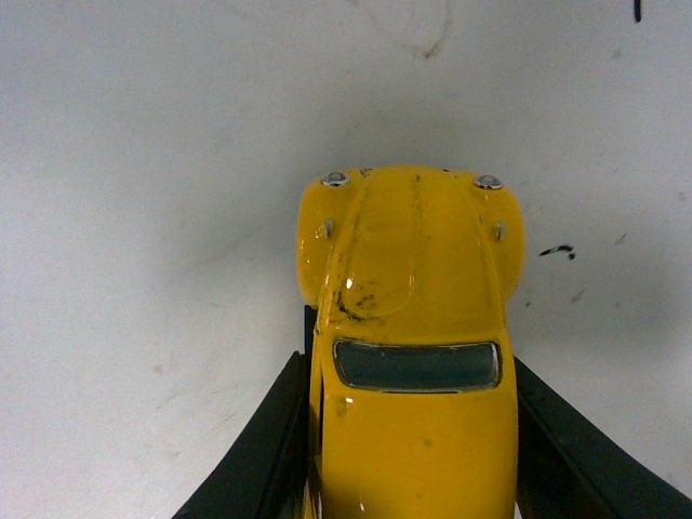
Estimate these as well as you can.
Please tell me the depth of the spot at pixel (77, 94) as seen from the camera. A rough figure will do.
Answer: 0.10 m
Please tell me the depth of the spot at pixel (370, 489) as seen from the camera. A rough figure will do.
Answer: 0.07 m
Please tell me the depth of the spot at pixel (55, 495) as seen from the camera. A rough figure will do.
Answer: 0.11 m
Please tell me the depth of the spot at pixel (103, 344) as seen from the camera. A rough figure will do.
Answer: 0.10 m
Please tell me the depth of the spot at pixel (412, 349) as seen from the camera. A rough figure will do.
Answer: 0.08 m
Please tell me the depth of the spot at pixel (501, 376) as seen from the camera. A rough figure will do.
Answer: 0.07 m
